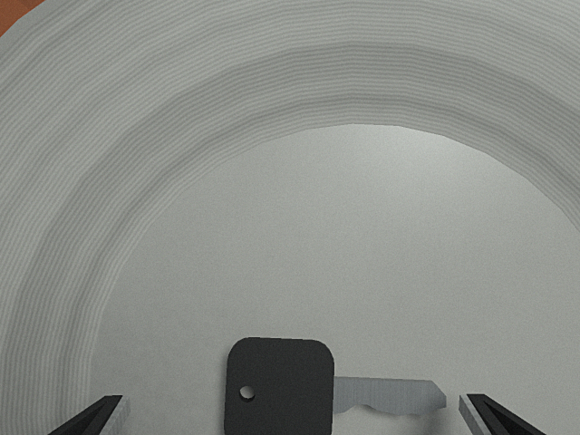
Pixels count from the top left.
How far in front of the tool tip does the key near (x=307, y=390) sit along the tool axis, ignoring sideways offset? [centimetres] It's 0.8 centimetres.
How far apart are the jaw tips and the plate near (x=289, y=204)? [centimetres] Roughly 4.9 centimetres.
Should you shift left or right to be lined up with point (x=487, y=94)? Right, as far as I can tell.
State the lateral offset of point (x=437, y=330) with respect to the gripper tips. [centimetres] About 3.7 centimetres right, I think.
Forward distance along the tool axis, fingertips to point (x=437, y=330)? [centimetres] Point (x=437, y=330) is 1.6 centimetres ahead.
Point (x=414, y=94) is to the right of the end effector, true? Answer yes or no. Yes
